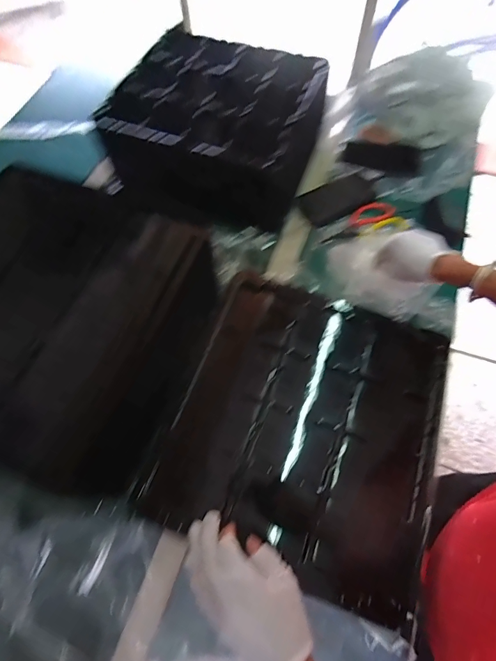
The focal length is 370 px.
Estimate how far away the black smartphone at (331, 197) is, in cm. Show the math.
Opposite edges: (301, 214), (375, 179)
Physical size across the line of sight ≈ 16.2 cm
Apparent size = √((375 - 301)² + (214 - 179)²) = 82 px
Distance from the camera = focal length × physical size / apparent size = 370 × 16.2 / 82 = 73.1 cm
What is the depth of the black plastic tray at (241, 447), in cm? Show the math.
Opposite edges: (142, 471), (417, 595)
Physical size across the line of sight ≈ 41.8 cm
Apparent size = √((417 - 142)² + (595 - 471)²) = 302 px
Distance from the camera = focal length × physical size / apparent size = 370 × 41.8 / 302 = 51.2 cm
